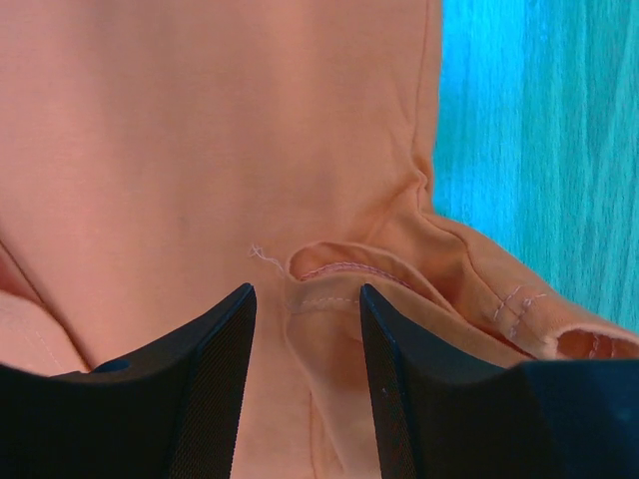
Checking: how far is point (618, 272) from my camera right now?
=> Roughly 6.5 inches.
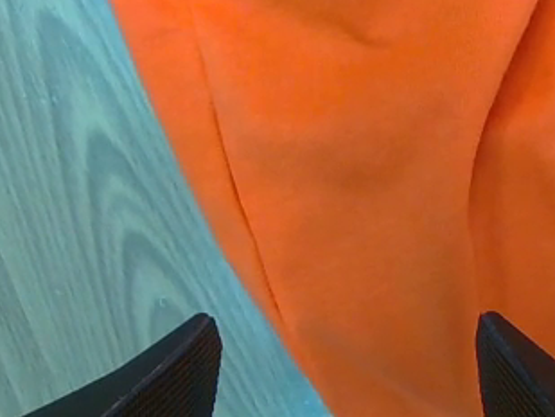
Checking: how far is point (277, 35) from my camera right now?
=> Roughly 7.3 inches.
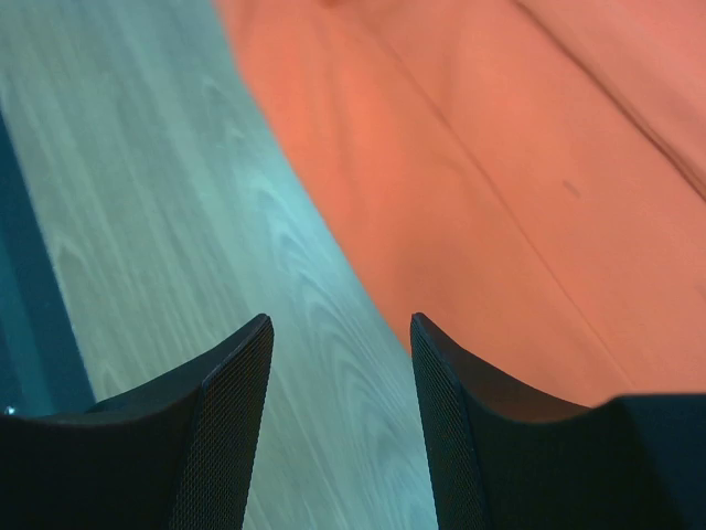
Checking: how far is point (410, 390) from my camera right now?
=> Roughly 9.9 inches.
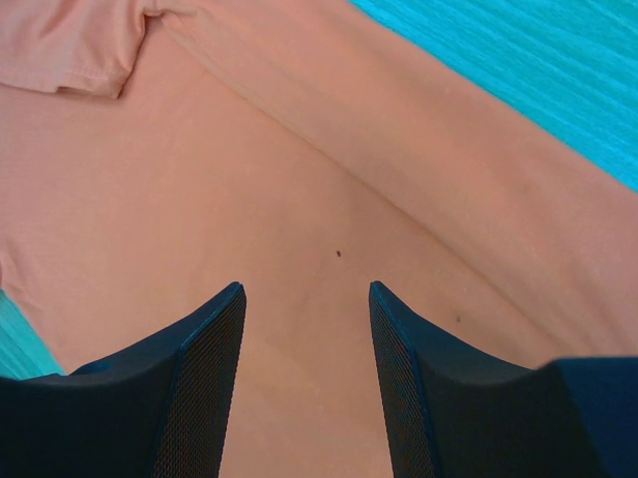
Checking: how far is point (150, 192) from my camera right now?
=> Roughly 11.8 inches.
